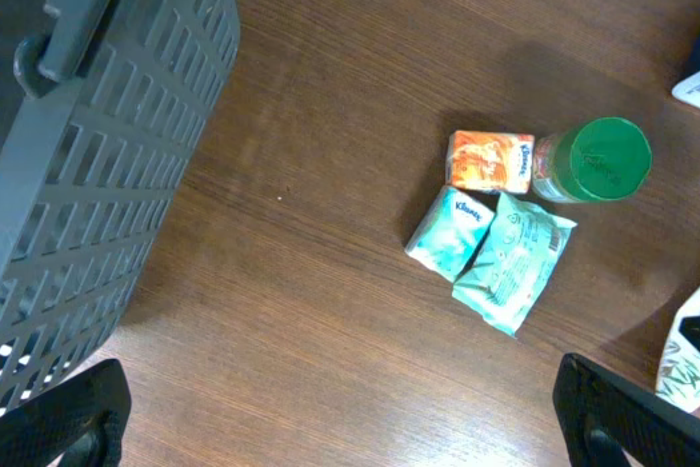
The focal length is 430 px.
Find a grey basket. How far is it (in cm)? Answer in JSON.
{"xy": [34, 251], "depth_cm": 19.5}
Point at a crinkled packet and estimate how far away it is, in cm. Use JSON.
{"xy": [499, 287], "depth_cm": 38.4}
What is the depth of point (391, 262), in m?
0.42
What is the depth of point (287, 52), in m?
0.41
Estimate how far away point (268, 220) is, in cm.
41.7
